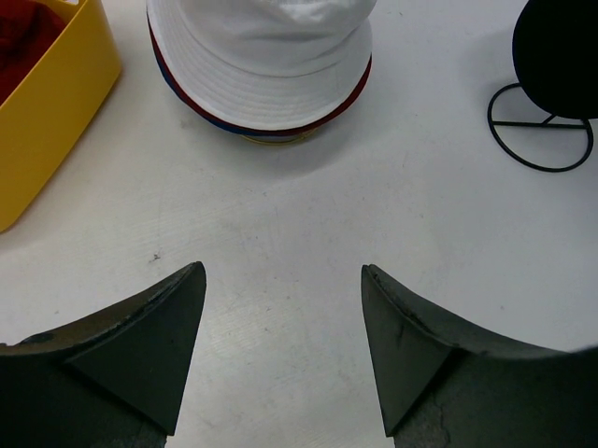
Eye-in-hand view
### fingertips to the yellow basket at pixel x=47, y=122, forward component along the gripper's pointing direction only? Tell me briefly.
Roughly 0.226 metres ahead of the tips.

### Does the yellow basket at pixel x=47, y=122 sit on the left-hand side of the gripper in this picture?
Yes.

